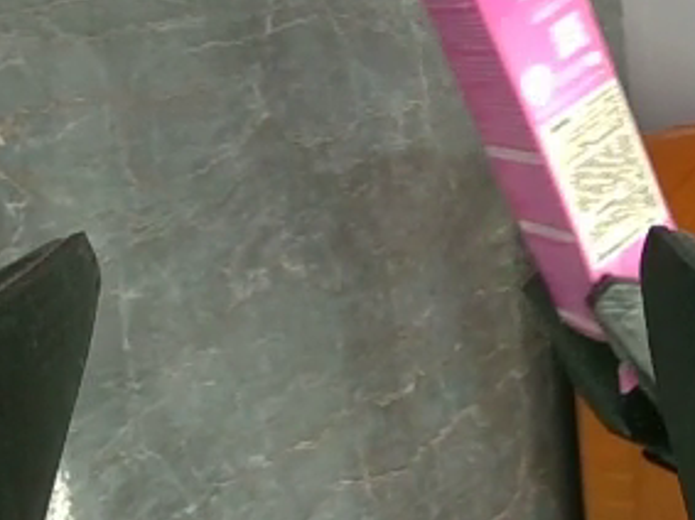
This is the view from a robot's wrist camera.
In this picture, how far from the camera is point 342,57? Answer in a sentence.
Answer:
The distance from the camera to point 342,57 is 51.6 centimetres.
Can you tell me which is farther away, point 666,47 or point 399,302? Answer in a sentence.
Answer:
Of point 666,47 and point 399,302, the more remote from the camera is point 666,47.
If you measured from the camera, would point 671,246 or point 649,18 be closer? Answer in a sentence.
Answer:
Looking at point 671,246 and point 649,18, what sits nearer the lens is point 671,246.
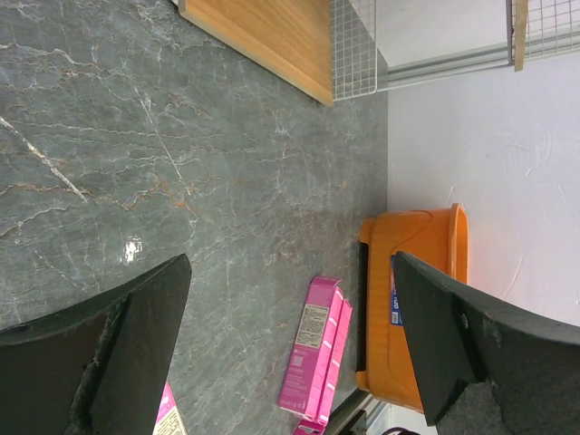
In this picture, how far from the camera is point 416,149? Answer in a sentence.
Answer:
The distance from the camera to point 416,149 is 85.3 centimetres.
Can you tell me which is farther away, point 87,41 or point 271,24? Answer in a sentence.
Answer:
Of point 87,41 and point 271,24, the more remote from the camera is point 271,24.
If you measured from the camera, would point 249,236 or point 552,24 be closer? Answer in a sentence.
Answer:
Looking at point 249,236 and point 552,24, what sits nearer the lens is point 249,236.
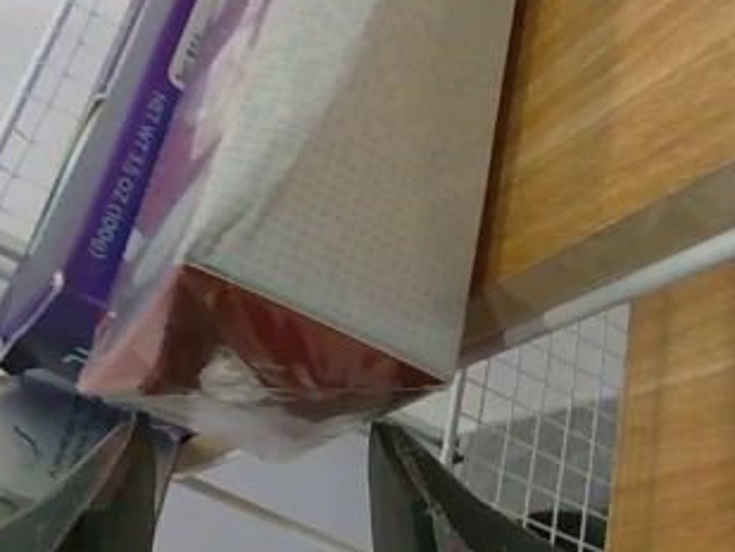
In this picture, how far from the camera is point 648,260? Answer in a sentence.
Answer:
The distance from the camera to point 648,260 is 11.7 centimetres.
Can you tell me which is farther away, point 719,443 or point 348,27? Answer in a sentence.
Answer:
Of point 719,443 and point 348,27, the more remote from the camera is point 719,443.
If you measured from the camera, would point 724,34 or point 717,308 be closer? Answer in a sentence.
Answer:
Looking at point 724,34 and point 717,308, what sits nearer the lens is point 724,34.
